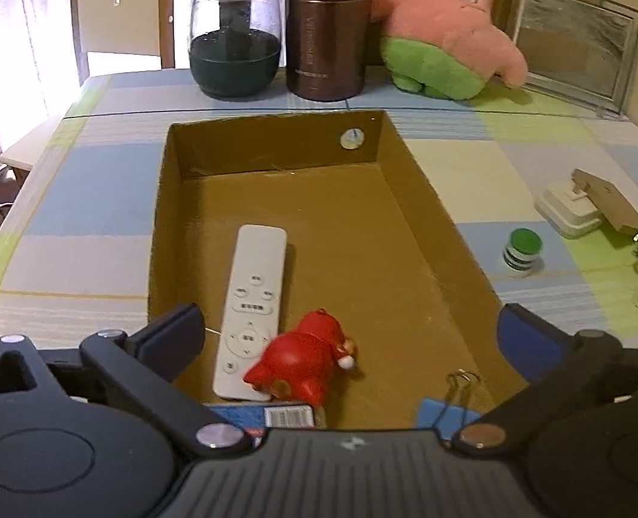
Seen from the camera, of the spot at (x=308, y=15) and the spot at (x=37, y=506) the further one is the spot at (x=308, y=15).
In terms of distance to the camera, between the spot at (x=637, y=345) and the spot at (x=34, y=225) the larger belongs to the spot at (x=34, y=225).
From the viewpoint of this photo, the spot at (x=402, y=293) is 13.9 inches away.
